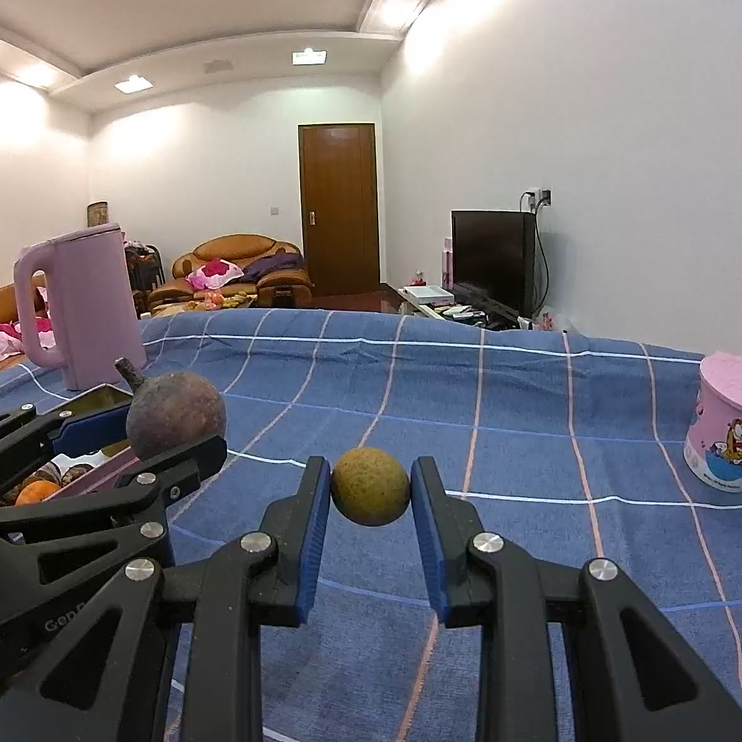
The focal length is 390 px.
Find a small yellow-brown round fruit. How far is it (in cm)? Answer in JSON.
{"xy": [371, 490], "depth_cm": 11.2}
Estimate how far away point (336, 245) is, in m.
4.30
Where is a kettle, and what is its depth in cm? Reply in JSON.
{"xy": [91, 305], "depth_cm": 40.9}
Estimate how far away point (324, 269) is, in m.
4.36
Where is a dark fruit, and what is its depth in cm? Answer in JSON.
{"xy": [174, 410], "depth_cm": 14.6}
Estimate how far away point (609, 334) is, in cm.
119.5
